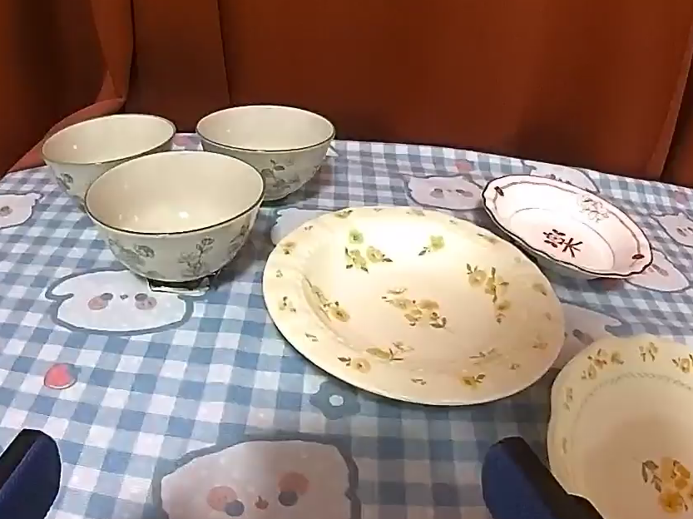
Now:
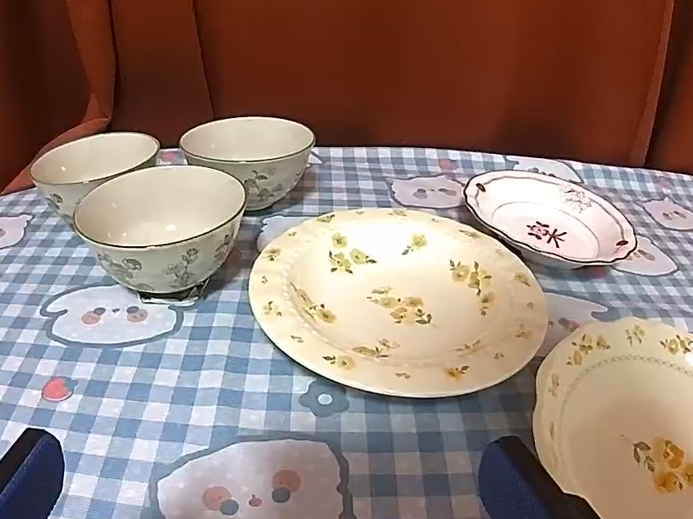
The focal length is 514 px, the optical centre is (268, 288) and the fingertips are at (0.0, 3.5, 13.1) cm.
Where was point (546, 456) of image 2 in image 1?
[558, 469]
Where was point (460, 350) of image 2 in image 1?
[475, 358]
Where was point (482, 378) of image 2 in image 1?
[498, 388]
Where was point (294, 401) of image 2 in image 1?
[304, 401]
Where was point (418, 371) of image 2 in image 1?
[433, 377]
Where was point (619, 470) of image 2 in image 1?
[627, 488]
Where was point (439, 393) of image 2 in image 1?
[454, 401]
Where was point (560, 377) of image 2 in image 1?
[574, 390]
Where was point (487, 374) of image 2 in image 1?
[503, 384]
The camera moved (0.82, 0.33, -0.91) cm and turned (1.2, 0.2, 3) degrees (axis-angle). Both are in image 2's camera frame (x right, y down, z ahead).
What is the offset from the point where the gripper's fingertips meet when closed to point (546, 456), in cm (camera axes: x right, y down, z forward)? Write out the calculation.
In image 1: (558, 469)
Lens distortion: too large to triangulate
Estimated depth ≈ 22.0 cm
Right of the camera ≈ 13.9 cm
Down from the camera ≈ 8.4 cm
From the fingertips = (right, down, depth) - fingertips = (13.9, 8.4, 22.0) - (0.0, 3.5, 13.1) = (13.9, 4.9, 8.9) cm
Between the fingers? no
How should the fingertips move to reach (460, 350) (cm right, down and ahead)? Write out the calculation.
In image 1: (475, 358)
Lens distortion: too large to triangulate
Estimated depth ≈ 31.4 cm
Right of the camera ≈ 12.4 cm
Down from the camera ≈ 4.0 cm
From the fingertips = (right, down, depth) - fingertips = (12.4, 4.0, 31.4) - (0.0, 3.5, 13.1) = (12.4, 0.5, 18.3) cm
Between the fingers? no
